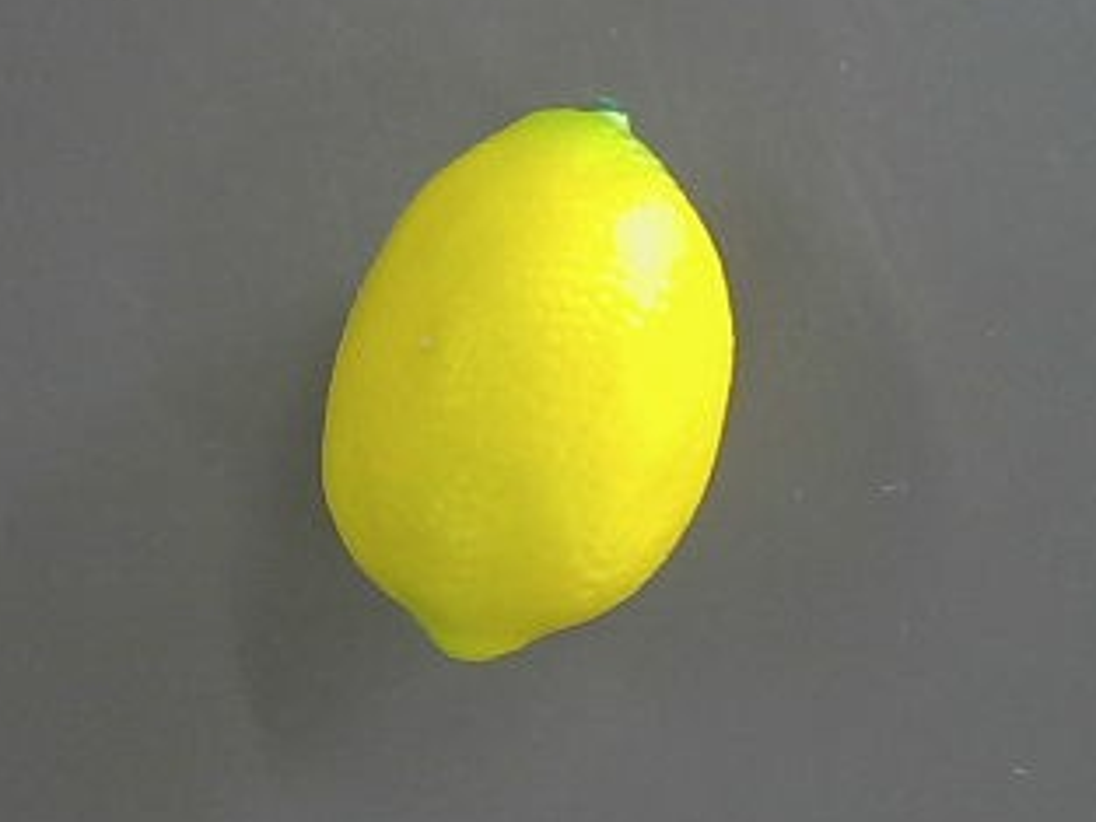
* **gripper opening for the yellow lemon at pixel (533, 362):** 0.08 metres.
* **the yellow lemon at pixel (533, 362) depth value:** 0.25 metres.
